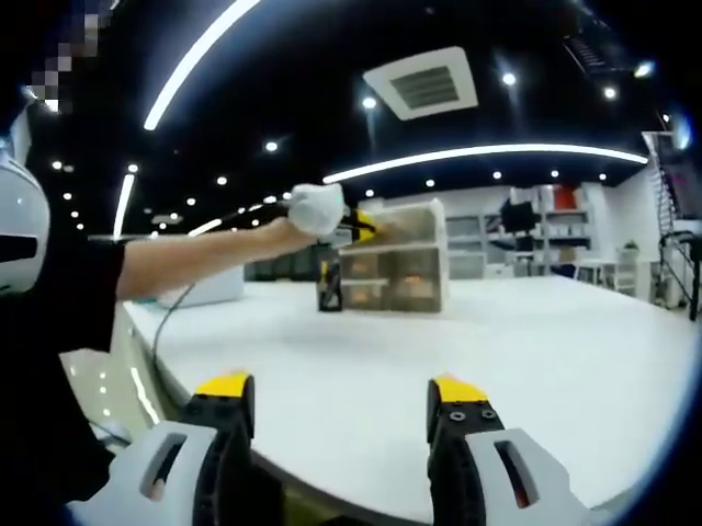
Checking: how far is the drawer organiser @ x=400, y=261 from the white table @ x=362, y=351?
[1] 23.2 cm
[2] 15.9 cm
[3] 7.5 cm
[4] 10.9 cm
[1]
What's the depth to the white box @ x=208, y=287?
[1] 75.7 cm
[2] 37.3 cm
[1]
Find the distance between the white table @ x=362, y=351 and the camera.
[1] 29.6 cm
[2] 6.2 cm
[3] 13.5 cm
[1]
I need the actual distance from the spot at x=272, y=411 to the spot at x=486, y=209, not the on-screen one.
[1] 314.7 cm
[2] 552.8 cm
[2]
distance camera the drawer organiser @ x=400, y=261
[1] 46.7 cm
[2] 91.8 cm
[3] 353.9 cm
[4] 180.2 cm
[1]
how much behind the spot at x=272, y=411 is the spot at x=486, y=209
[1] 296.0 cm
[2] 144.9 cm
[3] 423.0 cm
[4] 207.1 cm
[3]
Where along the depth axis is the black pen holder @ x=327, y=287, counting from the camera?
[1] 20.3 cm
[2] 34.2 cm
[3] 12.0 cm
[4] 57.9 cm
[4]
